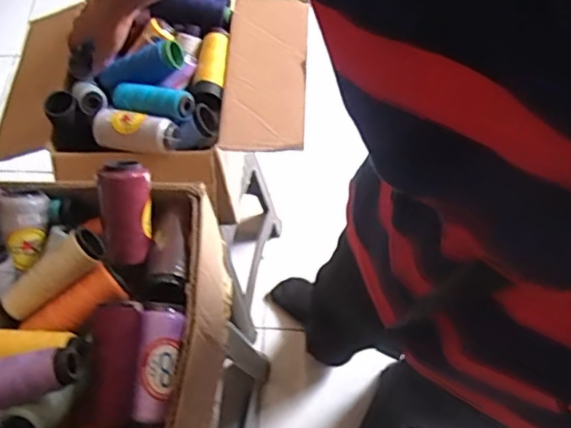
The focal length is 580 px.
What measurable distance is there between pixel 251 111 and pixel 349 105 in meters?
0.400

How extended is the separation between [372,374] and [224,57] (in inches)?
30.04

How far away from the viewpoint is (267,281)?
137.4cm

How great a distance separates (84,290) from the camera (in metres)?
0.568

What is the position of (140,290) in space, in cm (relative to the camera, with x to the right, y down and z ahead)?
(-15.3, 8.1, 60.8)

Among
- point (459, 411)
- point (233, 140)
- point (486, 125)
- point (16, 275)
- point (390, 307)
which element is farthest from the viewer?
point (459, 411)

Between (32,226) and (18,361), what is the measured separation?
0.174 meters

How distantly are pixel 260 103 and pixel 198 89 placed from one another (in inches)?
3.61

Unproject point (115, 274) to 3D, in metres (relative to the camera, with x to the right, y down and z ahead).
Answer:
(-0.174, 0.062, 0.589)

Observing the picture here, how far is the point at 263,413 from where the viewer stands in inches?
48.77

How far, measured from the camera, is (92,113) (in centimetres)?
73.9

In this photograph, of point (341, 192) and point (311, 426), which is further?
point (341, 192)

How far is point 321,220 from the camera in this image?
4.699 feet

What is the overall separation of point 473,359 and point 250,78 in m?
0.486

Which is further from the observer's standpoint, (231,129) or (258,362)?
(258,362)

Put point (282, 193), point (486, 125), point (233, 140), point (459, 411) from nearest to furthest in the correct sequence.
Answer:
1. point (486, 125)
2. point (233, 140)
3. point (459, 411)
4. point (282, 193)

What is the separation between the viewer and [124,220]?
23.83 inches

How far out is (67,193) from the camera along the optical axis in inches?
25.55

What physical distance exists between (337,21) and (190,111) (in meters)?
0.427

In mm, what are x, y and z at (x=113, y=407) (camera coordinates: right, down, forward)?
(-160, 179, 533)

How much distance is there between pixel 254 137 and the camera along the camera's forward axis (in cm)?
74.0

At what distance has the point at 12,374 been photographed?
0.472 metres
